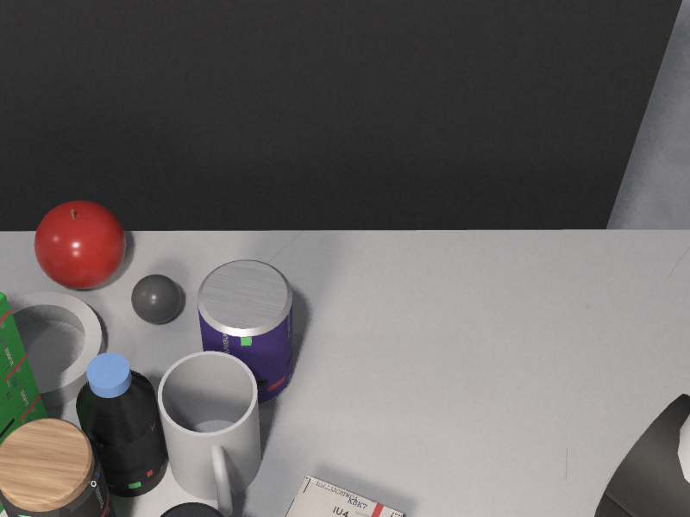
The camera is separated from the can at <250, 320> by 87 cm.
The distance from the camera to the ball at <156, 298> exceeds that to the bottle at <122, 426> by 15 cm.
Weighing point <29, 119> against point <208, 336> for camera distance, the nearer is point <208, 336>.
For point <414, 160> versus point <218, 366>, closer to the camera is point <218, 366>.
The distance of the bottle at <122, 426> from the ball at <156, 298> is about 17 cm.
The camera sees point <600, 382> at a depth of 97 cm.
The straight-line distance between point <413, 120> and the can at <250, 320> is 52 cm.
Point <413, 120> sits 131 cm from the camera.
